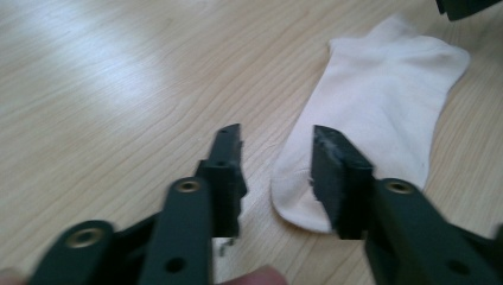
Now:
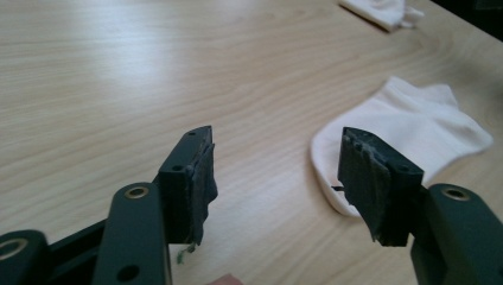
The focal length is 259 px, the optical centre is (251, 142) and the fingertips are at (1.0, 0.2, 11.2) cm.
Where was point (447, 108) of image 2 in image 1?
[407, 41]
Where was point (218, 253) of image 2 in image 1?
out of view
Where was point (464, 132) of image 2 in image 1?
[440, 60]
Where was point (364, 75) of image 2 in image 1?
[319, 31]
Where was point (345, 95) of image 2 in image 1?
[301, 64]
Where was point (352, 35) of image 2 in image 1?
out of view
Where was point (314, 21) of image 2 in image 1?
out of view
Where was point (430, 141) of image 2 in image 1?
[412, 94]
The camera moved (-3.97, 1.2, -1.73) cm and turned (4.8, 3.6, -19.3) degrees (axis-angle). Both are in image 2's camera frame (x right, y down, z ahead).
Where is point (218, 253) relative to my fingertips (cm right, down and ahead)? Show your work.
Same point in image 1: out of view, so can't triangulate
Depth by eye: about 12.0 cm
Right of the camera = (x - centre x) * depth / focal length = (218 - 251) * 12.0 / 259 = -1.5 cm
Down from the camera = (y - centre y) * depth / focal length = (253 - 142) * 12.0 / 259 = 5.1 cm
Offset = (right, down, depth) - fingertips = (-1.5, 5.1, 12.0) - (1.0, 0.2, 11.2) = (-2.5, 4.9, 0.8) cm
Between the fingers? no
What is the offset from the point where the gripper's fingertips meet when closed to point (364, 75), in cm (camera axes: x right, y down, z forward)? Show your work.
Same point in image 1: (319, 31)
Lens distortion: small
With the camera's turn undone = (319, 31) rotated by (-4.8, -3.6, 19.3) degrees = (328, 82)
Parallax in x = 328 - 364 = -36 px
Pixels from centre = 328 - 251 = 77 px
Depth = (focal length * move right - pixels from centre * move ahead) / parallax = (259 * (-3.97) - 77 * (-1.73)) / (-36) = (-1028.23 - (-133.21)) / (-36) = -895.02 / (-36) = 24.9 cm
Right of the camera = (x - centre x) * depth / focal length = (364 - 251) * 24.9 / 259 = 10.9 cm
Down from the camera = (y - centre y) * depth / focal length = (75 - 142) * 24.9 / 259 = -6.4 cm
Offset = (right, down, depth) - fingertips = (10.9, -6.4, 24.9) - (1.0, 0.2, 11.2) = (9.9, -6.6, 13.7) cm
Between the fingers? no
